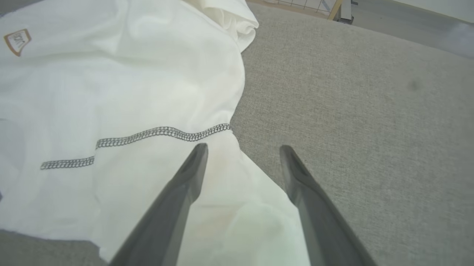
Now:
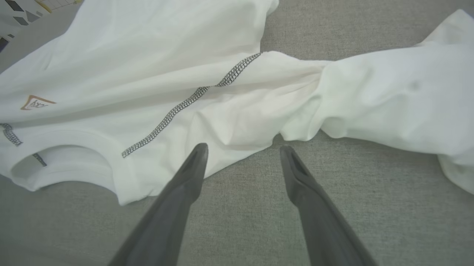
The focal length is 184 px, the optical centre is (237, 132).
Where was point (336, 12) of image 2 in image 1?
[417, 222]
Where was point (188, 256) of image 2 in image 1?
out of view
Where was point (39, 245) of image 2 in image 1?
out of view
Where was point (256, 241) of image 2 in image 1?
out of view
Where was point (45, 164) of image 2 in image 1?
out of view
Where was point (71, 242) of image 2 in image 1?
out of view
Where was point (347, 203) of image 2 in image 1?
out of view
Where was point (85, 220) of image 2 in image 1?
out of view
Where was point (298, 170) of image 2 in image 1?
on the gripper
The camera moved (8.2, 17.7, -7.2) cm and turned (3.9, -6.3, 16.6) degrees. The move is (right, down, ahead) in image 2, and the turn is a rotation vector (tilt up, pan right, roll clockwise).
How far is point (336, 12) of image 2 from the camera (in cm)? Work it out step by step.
In image 1: (417, 222)
Lens distortion: too large to triangulate
Depth by eye ≈ 20.4 cm
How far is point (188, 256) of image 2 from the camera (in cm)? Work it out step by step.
In image 1: out of view, so can't triangulate
Depth by eye ≈ 15.7 cm
